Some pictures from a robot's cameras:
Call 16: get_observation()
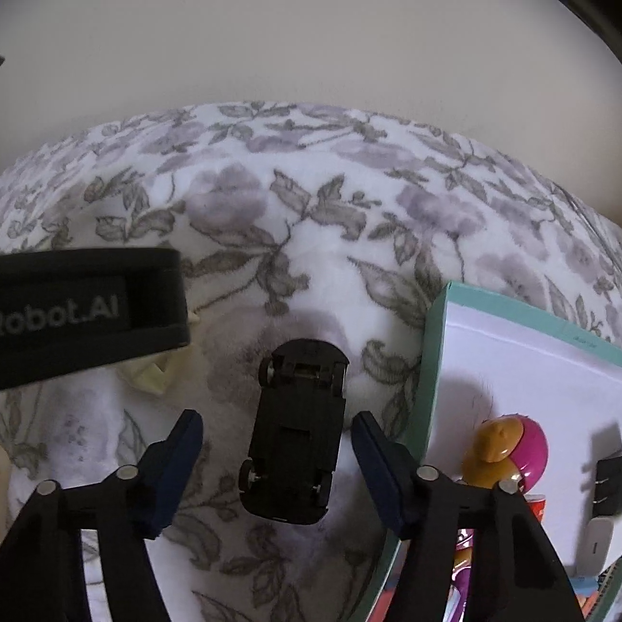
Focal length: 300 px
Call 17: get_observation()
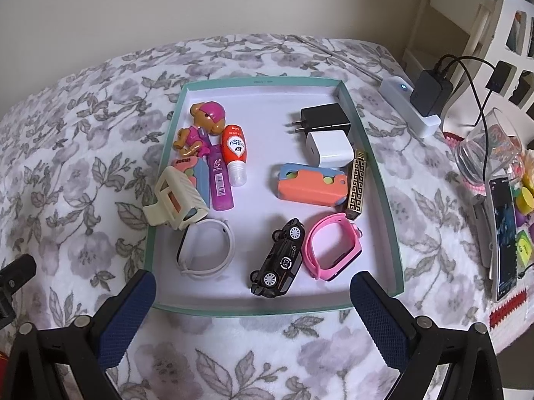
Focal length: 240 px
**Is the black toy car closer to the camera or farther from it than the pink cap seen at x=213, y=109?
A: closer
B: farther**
A

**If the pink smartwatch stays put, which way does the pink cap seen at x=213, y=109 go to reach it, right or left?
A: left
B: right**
B

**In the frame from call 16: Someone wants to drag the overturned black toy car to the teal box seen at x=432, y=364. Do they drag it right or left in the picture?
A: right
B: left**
A

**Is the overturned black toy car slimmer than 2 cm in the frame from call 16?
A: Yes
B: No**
B

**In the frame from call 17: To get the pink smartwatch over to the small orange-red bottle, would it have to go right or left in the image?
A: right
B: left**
B

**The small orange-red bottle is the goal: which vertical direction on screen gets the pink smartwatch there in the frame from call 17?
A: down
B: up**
B

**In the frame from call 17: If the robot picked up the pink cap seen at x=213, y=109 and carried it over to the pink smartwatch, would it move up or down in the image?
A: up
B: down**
B

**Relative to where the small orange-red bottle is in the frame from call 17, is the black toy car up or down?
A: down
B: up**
A

